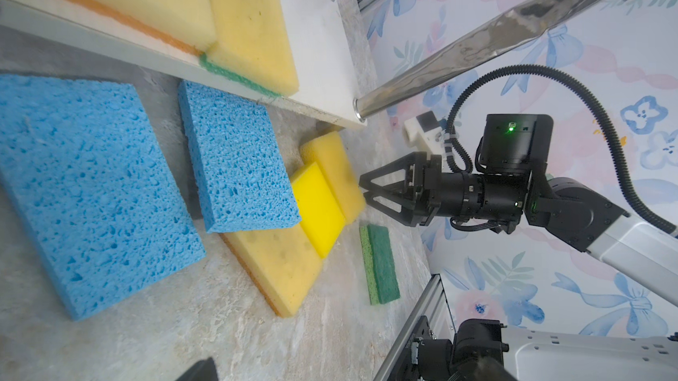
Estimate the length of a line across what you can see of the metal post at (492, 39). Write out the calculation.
Real size ≈ 3.3 cm
Opposite edges: (484, 24), (500, 54)
Size in the image = √((500 - 484)² + (54 - 24)²) = 34 px
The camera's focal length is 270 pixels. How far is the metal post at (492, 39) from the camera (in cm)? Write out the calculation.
Distance from the camera = focal length · real size / size in the image = 270 · 3.3 / 34 = 26.2 cm
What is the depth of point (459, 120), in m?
0.678
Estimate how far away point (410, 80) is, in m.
0.322
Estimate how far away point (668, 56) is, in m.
0.491
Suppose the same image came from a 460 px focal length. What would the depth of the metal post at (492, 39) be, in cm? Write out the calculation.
Distance from the camera = focal length · real size / size in the image = 460 · 3.3 / 34 = 44.6 cm
